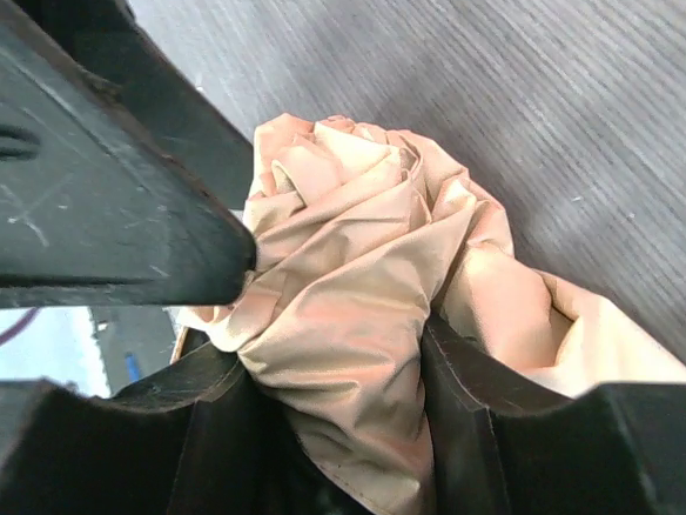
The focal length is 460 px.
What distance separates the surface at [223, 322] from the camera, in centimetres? around 9.0 cm
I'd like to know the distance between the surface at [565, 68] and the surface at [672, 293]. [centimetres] around 6.9 cm
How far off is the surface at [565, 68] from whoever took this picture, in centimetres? around 13.0 cm
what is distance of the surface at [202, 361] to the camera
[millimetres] around 92 mm
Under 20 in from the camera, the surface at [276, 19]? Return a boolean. true
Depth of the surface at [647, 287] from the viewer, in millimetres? around 117 mm
